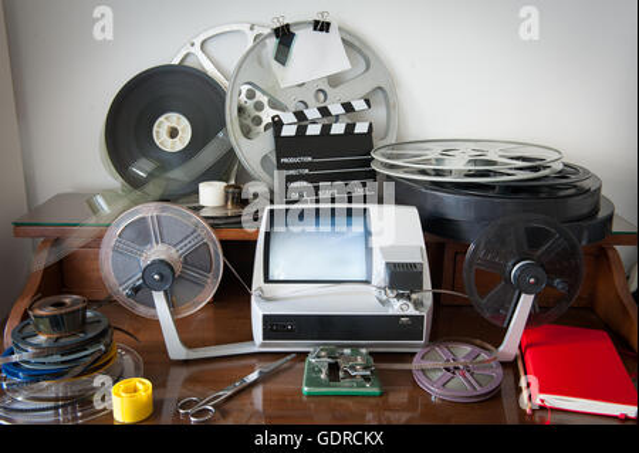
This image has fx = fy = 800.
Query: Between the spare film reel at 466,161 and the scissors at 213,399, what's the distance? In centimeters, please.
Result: Somewhere around 51.7 cm.
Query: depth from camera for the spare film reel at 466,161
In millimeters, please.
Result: Depth: 1212 mm.
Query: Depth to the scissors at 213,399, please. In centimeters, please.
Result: 101.2 cm.
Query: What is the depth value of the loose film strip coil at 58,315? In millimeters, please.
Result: About 1006 mm from the camera.
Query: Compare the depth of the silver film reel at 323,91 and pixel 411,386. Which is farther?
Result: The silver film reel at 323,91, it's more distant.
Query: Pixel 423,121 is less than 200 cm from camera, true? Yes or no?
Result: yes
